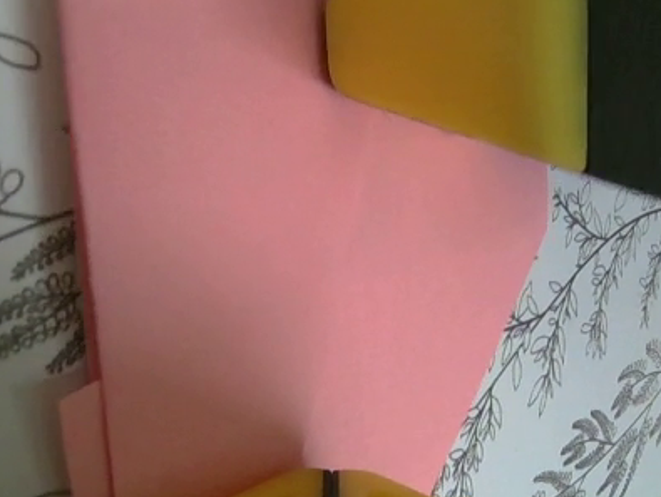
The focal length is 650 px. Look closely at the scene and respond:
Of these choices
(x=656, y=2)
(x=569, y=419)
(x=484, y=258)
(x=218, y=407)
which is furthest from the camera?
(x=569, y=419)

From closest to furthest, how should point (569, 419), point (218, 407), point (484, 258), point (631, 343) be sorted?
point (218, 407)
point (484, 258)
point (569, 419)
point (631, 343)

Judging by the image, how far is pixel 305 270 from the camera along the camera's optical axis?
0.09 meters

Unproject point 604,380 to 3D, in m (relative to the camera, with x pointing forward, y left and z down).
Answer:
(0.165, -0.069, 0.033)

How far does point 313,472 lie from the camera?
0.09 m

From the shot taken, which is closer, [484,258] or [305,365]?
[305,365]

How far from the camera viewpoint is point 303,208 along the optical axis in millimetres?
91

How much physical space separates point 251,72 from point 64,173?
0.03 meters

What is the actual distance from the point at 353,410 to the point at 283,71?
5.2 centimetres

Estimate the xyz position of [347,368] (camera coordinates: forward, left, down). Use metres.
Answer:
(0.099, -0.002, 0.018)

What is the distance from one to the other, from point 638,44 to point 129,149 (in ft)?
0.17

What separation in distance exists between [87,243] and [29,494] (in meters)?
0.03

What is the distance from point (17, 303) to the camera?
66mm

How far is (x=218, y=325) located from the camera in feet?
0.27

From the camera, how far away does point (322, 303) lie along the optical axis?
3.71 inches

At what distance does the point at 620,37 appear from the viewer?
62 millimetres

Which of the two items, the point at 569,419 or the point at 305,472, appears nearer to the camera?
the point at 305,472

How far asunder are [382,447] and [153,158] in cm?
6.1

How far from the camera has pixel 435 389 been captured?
115mm

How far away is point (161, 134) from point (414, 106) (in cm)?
3.0

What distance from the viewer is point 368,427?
0.10 metres

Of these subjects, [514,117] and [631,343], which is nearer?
[514,117]

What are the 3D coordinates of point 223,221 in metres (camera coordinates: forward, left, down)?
(0.082, 0.013, -0.003)
